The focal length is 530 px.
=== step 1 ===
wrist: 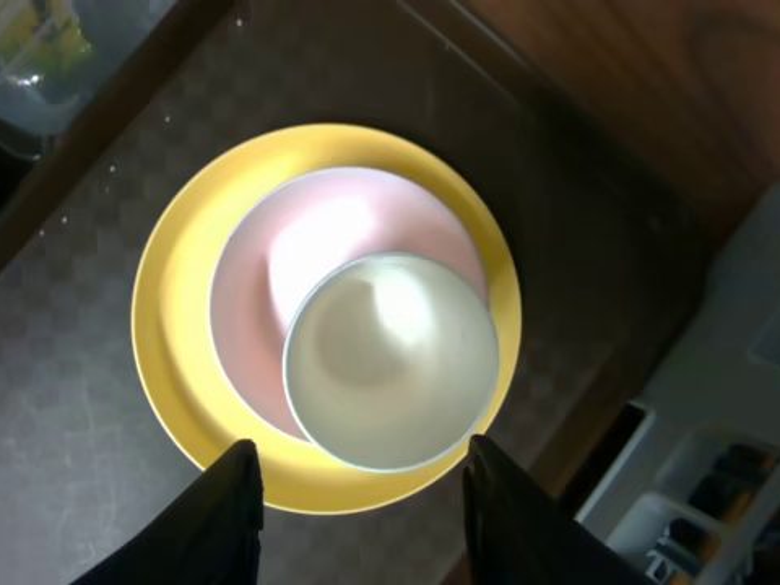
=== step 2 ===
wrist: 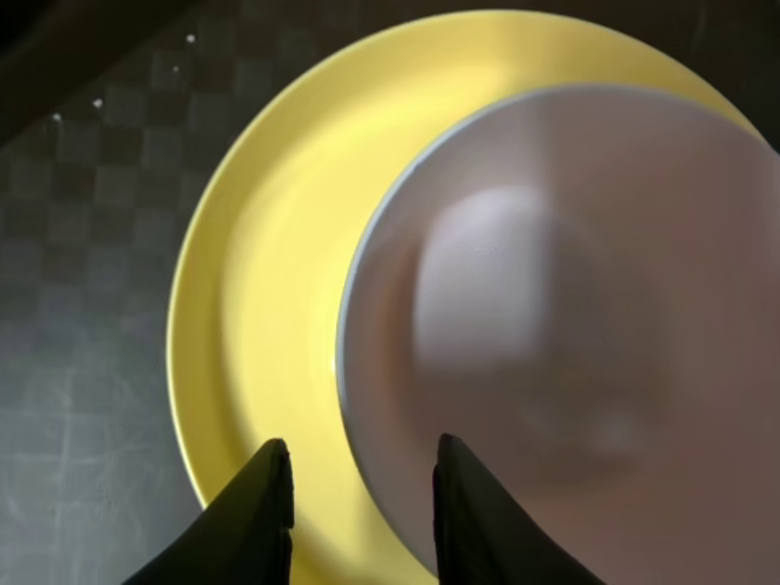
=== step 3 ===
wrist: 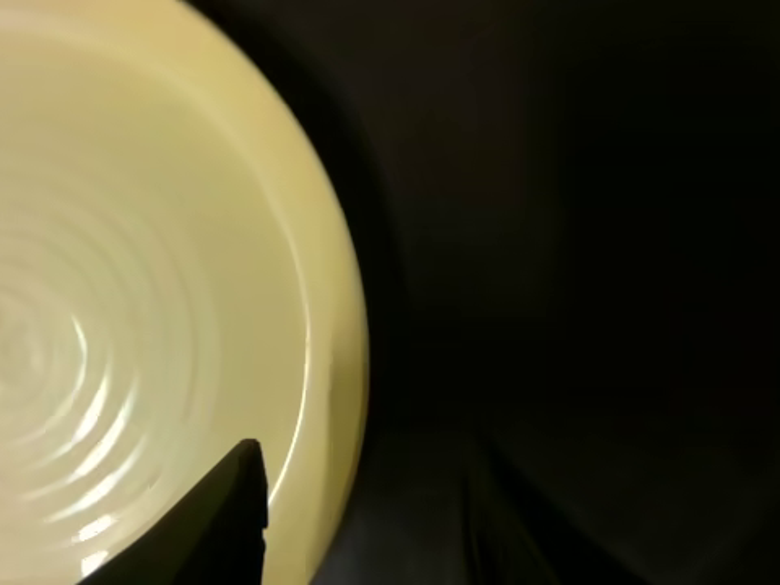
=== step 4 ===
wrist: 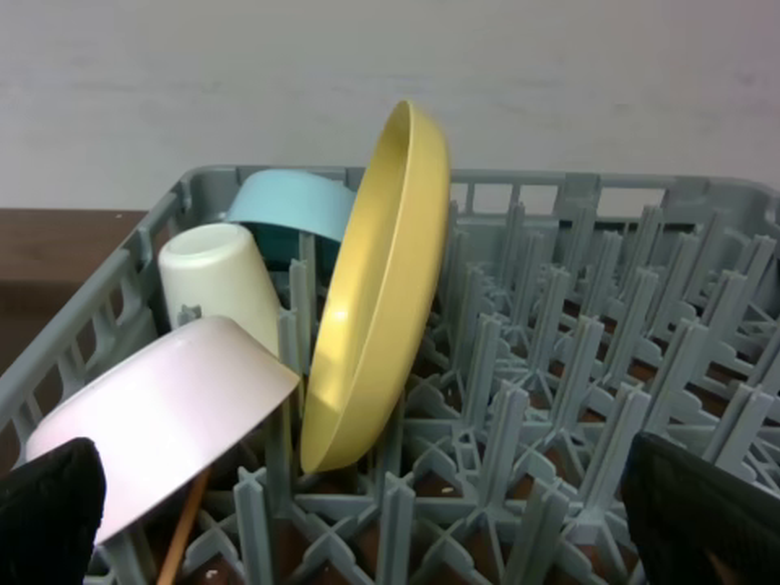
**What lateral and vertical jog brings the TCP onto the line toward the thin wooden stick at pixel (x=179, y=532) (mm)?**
left: 81 millimeters, down: 131 millimeters

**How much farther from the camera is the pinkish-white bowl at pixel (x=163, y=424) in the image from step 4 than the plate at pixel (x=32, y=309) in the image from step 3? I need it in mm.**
60 millimeters

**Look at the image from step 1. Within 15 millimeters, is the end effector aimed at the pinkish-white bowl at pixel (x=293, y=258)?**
no

